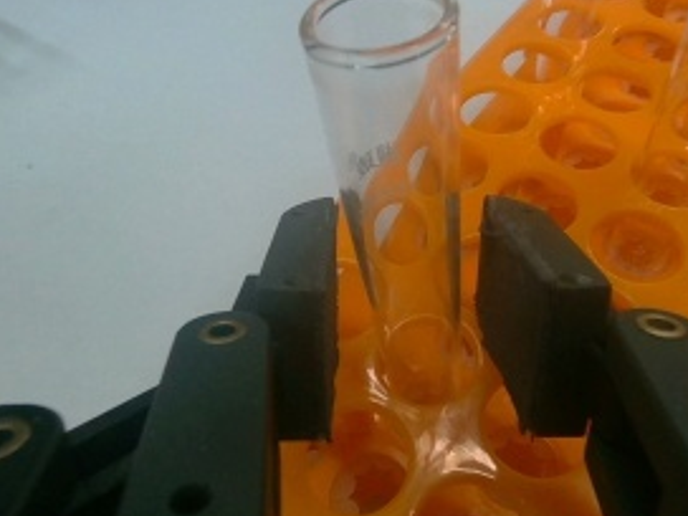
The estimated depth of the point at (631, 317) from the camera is seven centimetres.
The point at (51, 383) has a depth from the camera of seventeen centimetres.
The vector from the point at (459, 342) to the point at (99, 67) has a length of twenty-four centimetres.
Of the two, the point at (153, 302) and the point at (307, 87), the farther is the point at (307, 87).
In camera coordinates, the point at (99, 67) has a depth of twenty-six centimetres.
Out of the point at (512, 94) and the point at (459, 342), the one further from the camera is the point at (512, 94).
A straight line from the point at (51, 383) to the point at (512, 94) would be sixteen centimetres long.
